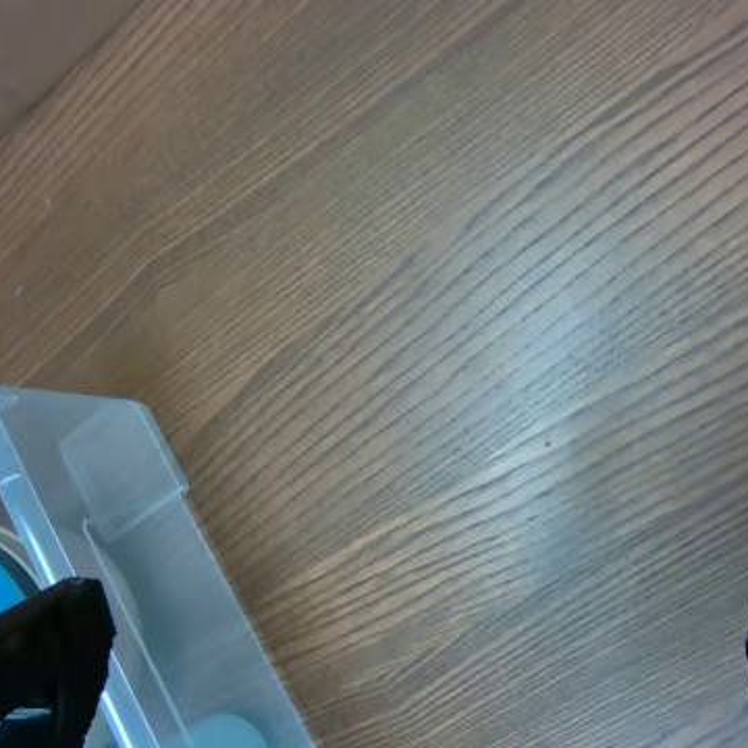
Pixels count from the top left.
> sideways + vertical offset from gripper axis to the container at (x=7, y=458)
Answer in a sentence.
It's 18.8 centimeters left and 9.1 centimeters down.
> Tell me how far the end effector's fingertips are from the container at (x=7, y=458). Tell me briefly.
Approximately 28.0 centimeters.
